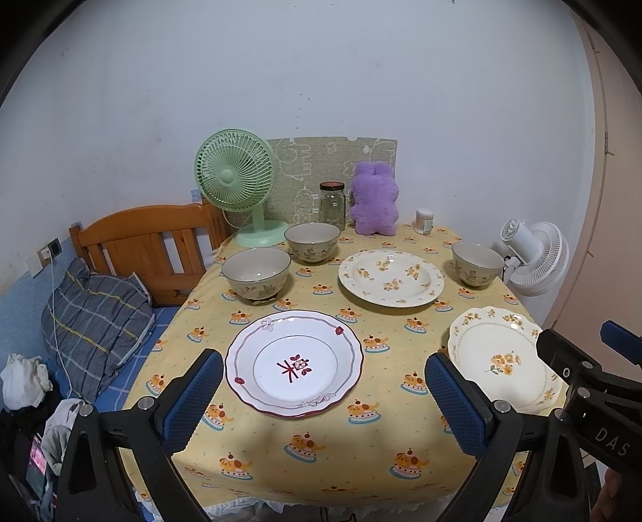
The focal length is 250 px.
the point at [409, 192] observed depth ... 75.3 cm
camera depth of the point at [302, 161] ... 71.1 cm
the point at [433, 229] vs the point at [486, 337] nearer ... The point at [486, 337]
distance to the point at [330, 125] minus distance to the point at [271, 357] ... 30.7 cm
